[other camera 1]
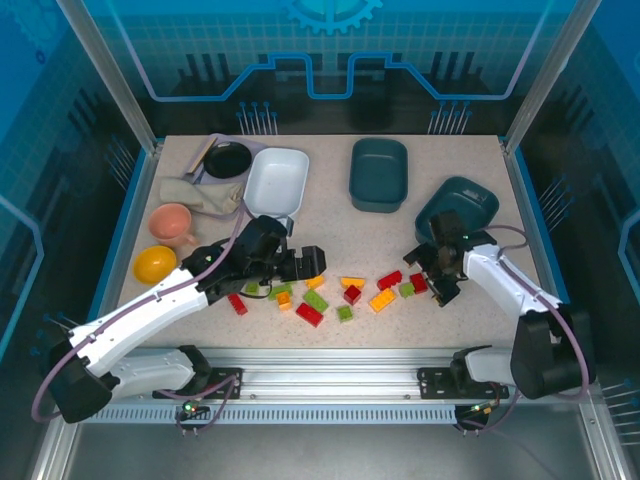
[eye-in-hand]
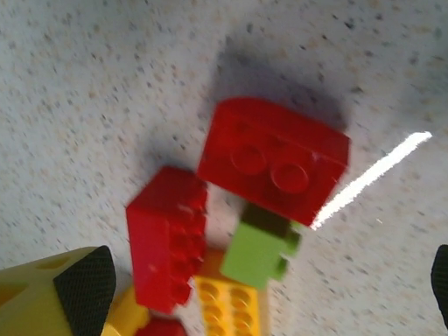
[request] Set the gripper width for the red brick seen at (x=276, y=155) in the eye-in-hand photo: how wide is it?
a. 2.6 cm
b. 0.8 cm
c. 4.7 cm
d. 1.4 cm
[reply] c. 4.7 cm
